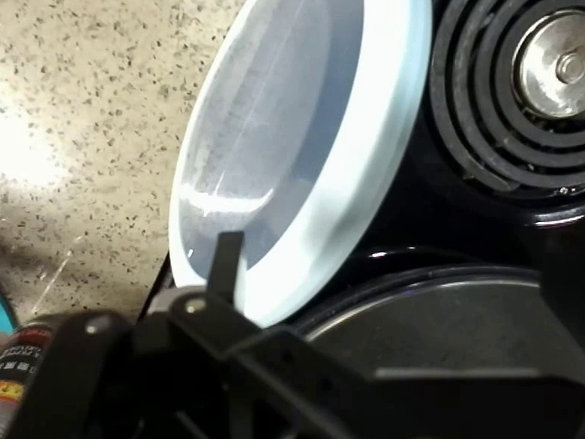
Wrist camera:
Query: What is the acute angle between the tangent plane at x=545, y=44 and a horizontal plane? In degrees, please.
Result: 3 degrees
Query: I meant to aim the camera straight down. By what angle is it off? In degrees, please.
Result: 21 degrees
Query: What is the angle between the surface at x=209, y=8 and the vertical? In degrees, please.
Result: 90 degrees
